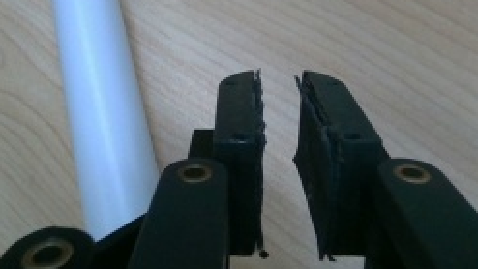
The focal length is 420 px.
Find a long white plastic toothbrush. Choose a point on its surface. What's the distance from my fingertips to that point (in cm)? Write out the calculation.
Where the fingertips would meet: at (276, 103), depth ≈ 11.2 cm
Long white plastic toothbrush: at (117, 165), depth ≈ 13.9 cm
Ahead = object depth − fingertip depth = 13.9 − 11.2 = 2.7 cm
Right of the fingertips ≈ -5.1 cm
Down from the fingertips ≈ 2.2 cm
Straight-line distance = √(ahead² + right² + down²) = √(2.7² + (-5.1)² + 2.2²) = 6.2 cm
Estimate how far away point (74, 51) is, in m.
0.148
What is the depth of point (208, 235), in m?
0.056
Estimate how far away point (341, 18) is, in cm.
17.1
